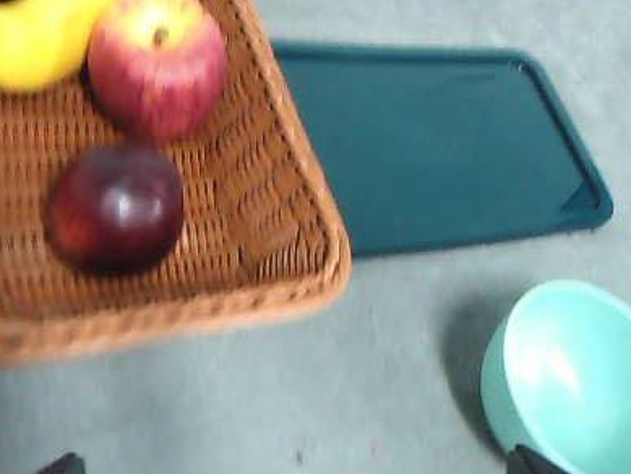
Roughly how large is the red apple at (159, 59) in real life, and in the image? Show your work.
Actual size ~ 7.2 cm
Edges: (107, 112), (208, 11)
Apparent size = sqrt((208 - 107)**2 + (112 - 11)**2) = 143 px
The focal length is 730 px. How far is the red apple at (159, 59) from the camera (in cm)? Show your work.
Distance from the camera = focal length * actual size / apparent size = 730 * 7.2 / 143 = 36.8 cm
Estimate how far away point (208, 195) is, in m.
0.41
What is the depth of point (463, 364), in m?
0.44
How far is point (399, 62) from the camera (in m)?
0.54
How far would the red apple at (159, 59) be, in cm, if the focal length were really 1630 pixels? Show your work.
Distance from the camera = focal length * actual size / apparent size = 1630 * 7.2 / 143 = 82.1 cm
